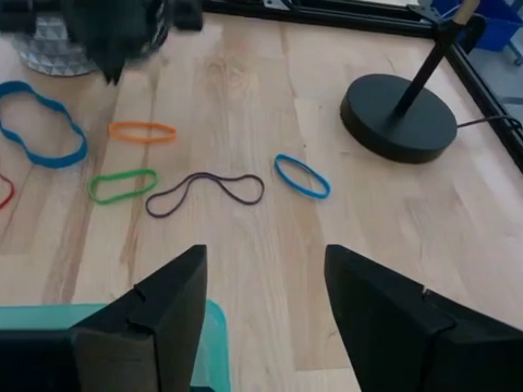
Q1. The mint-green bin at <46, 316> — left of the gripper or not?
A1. yes

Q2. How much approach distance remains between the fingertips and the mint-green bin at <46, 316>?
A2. about 3.6 in

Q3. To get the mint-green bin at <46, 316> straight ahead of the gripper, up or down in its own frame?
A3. down

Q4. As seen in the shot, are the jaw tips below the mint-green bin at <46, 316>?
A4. no

